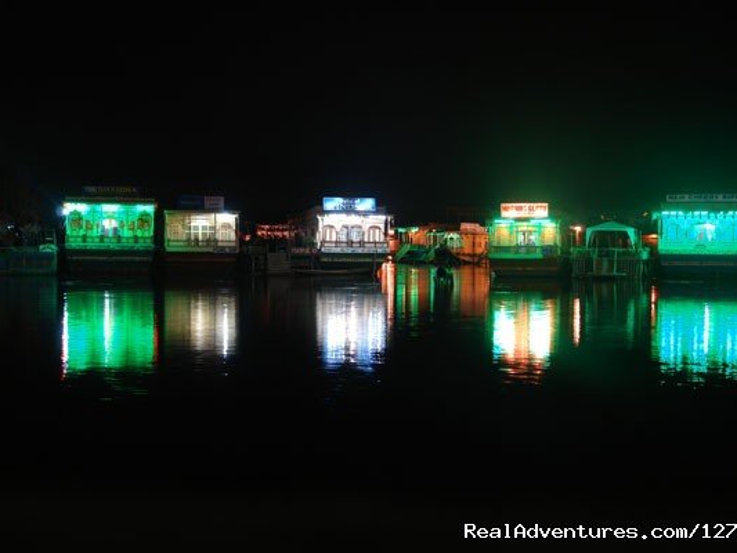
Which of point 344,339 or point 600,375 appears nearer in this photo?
point 600,375

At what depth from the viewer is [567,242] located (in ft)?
205

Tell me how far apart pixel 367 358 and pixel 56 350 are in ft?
17.2

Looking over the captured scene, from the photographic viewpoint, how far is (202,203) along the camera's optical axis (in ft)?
174

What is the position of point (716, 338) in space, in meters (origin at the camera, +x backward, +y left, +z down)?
(-17.17, -6.74, 1.19)

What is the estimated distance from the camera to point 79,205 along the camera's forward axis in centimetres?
5016

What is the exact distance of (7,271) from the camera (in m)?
40.4

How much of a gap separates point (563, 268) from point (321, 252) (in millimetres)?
12358

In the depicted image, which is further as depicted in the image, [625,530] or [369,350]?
[369,350]

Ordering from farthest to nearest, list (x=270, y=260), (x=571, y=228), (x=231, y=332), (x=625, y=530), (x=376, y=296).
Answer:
(x=571, y=228)
(x=270, y=260)
(x=376, y=296)
(x=231, y=332)
(x=625, y=530)

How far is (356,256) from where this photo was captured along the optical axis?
152 feet

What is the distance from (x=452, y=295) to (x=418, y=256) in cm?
4195

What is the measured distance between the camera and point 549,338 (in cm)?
1719

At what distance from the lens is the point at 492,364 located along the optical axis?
1361 cm

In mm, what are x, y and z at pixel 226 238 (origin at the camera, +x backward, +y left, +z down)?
(-53957, 8563, -2287)

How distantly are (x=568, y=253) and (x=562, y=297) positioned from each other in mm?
18758

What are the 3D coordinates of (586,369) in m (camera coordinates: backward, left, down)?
(-13.09, -3.21, 1.37)

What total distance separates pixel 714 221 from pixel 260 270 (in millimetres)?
23166

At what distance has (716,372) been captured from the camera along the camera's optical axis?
1287 cm

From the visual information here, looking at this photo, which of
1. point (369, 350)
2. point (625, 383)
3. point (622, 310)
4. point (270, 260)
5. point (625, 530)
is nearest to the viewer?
point (625, 530)

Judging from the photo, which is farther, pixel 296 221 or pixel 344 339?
pixel 296 221

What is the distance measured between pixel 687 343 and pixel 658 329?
2.62 metres

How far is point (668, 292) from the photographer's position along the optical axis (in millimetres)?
32637
